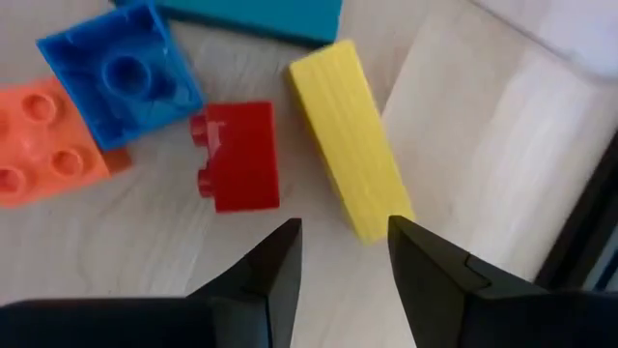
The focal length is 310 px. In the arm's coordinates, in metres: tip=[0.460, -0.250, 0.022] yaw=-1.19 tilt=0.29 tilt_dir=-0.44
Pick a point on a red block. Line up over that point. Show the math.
Red block: pixel (233, 129)
Where the gripper would land: (326, 212)
Gap right in the image ~ -0.035 m
Gap up in the image ~ 0.034 m
Image right, in the arm's axes = (cos(yaw), sin(yaw)) = (cos(-1.19), sin(-1.19)) = (0.372, -0.928)
Image up, in the arm's axes = (-sin(yaw), cos(yaw)) = (0.928, 0.372)
Move = gap right * image right + gap up * image up = -0.035 * (0.372, -0.928) + 0.034 * (0.928, 0.372) = (0.019, 0.045) m
New position = tip + move = (0.460, -0.250) + (0.019, 0.045) = (0.479, -0.205) m
Distance to move = sqrt(0.019**2 + 0.045**2) = 0.049 m
Lined up to begin with (within 0.02 m)? 0.049 >= 0.02, so no
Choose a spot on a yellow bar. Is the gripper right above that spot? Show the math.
Yellow bar: pixel (329, 80)
Where the gripper would land: (326, 212)
Gap right in the image ~ -0.003 m
Gap up in the image ~ 0.050 m
Image right, in the arm's axes = (cos(yaw), sin(yaw)) = (cos(-1.19), sin(-1.19)) = (0.372, -0.928)
Image up, in the arm's axes = (-sin(yaw), cos(yaw)) = (0.928, 0.372)
Move = gap right * image right + gap up * image up = -0.003 * (0.372, -0.928) + 0.050 * (0.928, 0.372) = (0.045, 0.021) m
New position = tip + move = (0.460, -0.250) + (0.045, 0.021) = (0.505, -0.229) m
Distance to move = sqrt(0.045**2 + 0.021**2) = 0.050 m
Lined up (within 0.02 m)? 0.050 >= 0.02, so no
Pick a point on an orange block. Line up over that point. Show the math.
Orange block: pixel (54, 162)
Where the gripper would land: (326, 212)
Gap right in the image ~ -0.086 m
Gap up in the image ~ 0.025 m
Image right, in the arm's axes = (cos(yaw), sin(yaw)) = (cos(-1.19), sin(-1.19)) = (0.372, -0.928)
Image up, in the arm's axes = (-sin(yaw), cos(yaw)) = (0.928, 0.372)
Move = gap right * image right + gap up * image up = -0.086 * (0.372, -0.928) + 0.025 * (0.928, 0.372) = (-0.009, 0.089) m
New position = tip + move = (0.460, -0.250) + (-0.009, 0.089) = (0.451, -0.161) m
Distance to move = sqrt((-0.009)**2 + 0.089**2) = 0.089 m
Lined up to begin with (within 0.02 m)? 0.089 >= 0.02, so no
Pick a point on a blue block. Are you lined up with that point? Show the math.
Blue block: pixel (114, 57)
Where the gripper would land: (326, 212)
Gap right in the image ~ -0.066 m
Gap up in the image ~ 0.054 m
Image right, in the arm's axes = (cos(yaw), sin(yaw)) = (cos(-1.19), sin(-1.19)) = (0.372, -0.928)
Image up, in the arm's axes = (-sin(yaw), cos(yaw)) = (0.928, 0.372)
Move = gap right * image right + gap up * image up = -0.066 * (0.372, -0.928) + 0.054 * (0.928, 0.372) = (0.026, 0.081) m
New position = tip + move = (0.460, -0.250) + (0.026, 0.081) = (0.486, -0.169) m
Distance to move = sqrt(0.026**2 + 0.081**2) = 0.085 m
Lined up (within 0.02 m)? 0.085 >= 0.02, so no
